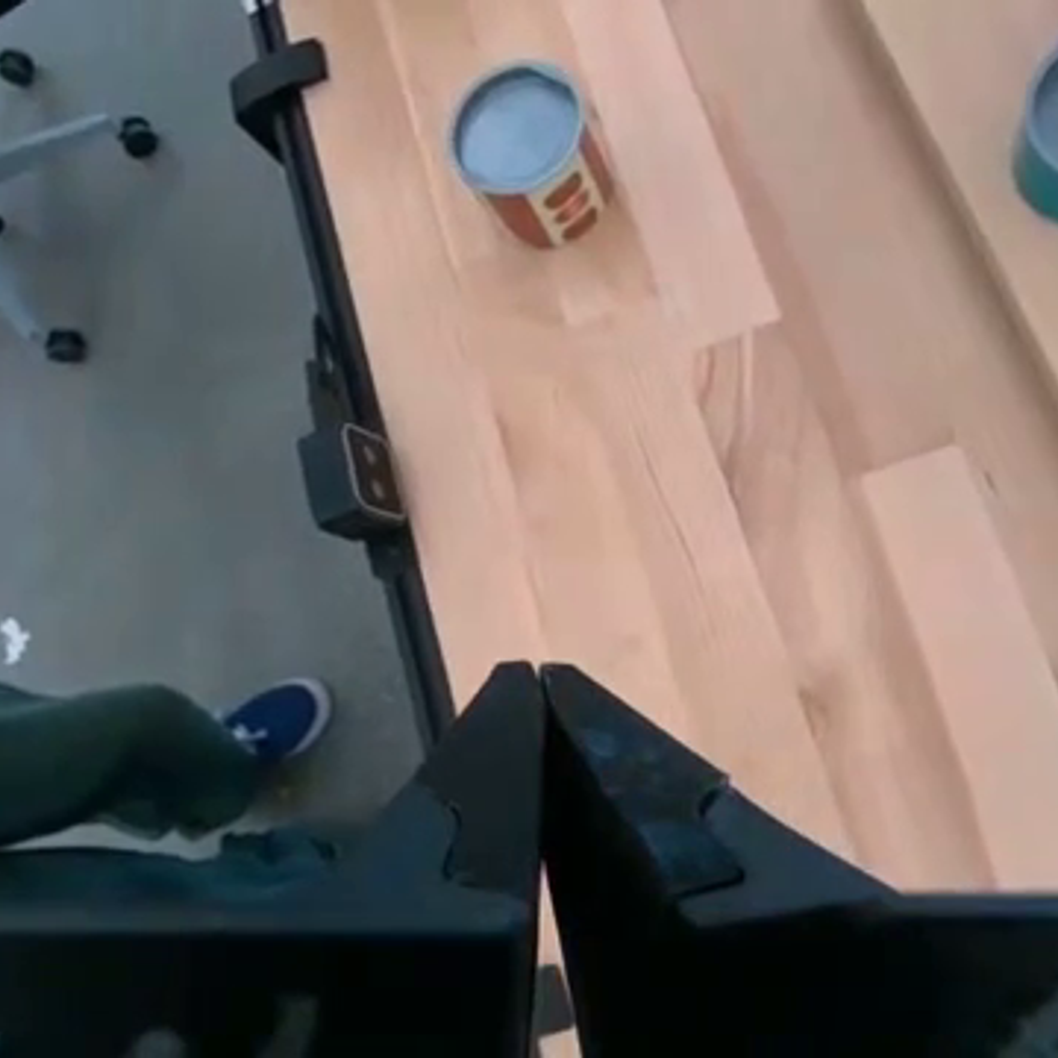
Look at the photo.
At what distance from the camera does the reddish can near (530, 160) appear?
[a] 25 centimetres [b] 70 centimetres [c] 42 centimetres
[c]

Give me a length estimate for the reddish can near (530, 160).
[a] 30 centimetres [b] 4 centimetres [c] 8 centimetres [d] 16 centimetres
[c]

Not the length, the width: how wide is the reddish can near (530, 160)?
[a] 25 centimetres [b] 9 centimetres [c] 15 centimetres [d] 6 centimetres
[d]

